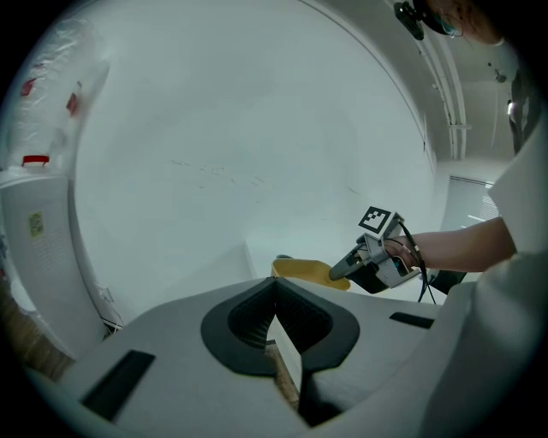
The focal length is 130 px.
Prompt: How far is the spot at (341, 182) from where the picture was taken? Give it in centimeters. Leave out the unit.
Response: 52.3

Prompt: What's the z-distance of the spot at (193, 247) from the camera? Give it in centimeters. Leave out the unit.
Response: 38.0

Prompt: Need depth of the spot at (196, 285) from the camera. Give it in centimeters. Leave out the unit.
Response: 41.3

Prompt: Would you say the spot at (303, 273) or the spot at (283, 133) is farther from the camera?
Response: spot at (283, 133)

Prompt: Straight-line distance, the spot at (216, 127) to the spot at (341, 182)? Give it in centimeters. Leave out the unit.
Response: 52.1

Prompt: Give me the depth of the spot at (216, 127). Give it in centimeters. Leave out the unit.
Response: 31.4

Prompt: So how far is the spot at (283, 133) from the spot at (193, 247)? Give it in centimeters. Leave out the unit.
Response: 48.7

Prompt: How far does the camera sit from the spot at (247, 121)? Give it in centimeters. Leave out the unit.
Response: 34.0

